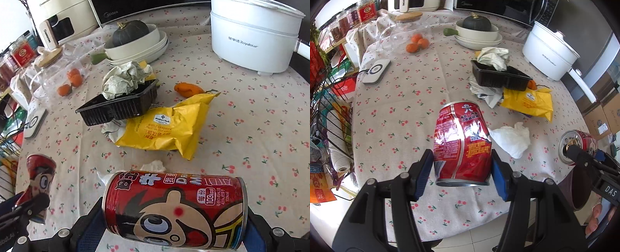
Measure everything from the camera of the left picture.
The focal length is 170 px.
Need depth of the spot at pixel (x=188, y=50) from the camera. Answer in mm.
428
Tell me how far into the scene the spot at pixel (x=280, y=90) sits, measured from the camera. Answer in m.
0.278
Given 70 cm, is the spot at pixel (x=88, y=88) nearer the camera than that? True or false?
True
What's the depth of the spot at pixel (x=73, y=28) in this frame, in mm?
462
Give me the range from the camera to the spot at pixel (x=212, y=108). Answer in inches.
10.7
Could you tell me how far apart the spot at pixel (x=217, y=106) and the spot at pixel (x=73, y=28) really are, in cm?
54.2
